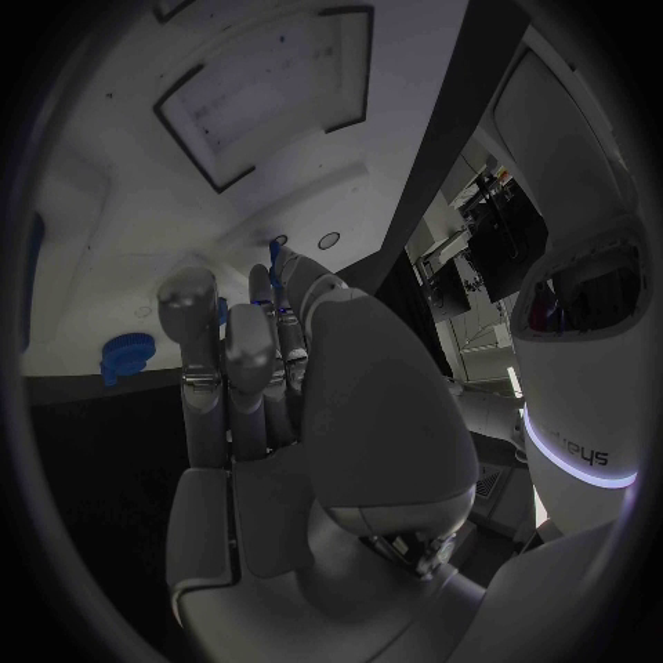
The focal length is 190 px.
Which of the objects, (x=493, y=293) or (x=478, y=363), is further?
(x=478, y=363)

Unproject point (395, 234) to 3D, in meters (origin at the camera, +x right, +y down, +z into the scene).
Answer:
(0.100, -0.112, 0.246)

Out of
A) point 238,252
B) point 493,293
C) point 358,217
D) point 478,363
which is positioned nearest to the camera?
point 238,252

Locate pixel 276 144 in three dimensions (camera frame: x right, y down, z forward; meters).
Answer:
(-0.019, -0.057, 0.056)

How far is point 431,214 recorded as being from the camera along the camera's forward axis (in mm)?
1218

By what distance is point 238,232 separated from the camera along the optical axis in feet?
0.344

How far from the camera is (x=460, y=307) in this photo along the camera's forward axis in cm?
127.7

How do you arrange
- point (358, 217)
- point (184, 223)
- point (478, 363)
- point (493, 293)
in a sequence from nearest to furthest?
point (184, 223) < point (358, 217) < point (493, 293) < point (478, 363)

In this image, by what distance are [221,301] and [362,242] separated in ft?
0.542

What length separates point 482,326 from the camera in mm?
2773

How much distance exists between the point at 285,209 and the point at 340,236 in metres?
0.076

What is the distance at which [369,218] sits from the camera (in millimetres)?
172

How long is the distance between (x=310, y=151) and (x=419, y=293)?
59.24 inches

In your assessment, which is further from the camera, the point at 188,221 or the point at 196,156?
the point at 188,221

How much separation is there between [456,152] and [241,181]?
19.1cm

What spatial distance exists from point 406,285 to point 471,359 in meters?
3.162

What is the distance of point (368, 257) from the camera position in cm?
28.1

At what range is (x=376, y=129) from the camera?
8.1 centimetres

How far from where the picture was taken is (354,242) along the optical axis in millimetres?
200

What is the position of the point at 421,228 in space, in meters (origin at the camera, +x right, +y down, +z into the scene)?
(0.757, -0.651, 1.285)

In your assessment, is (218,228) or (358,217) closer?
(218,228)

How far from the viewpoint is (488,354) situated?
109.04 inches

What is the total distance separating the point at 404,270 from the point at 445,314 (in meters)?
0.522
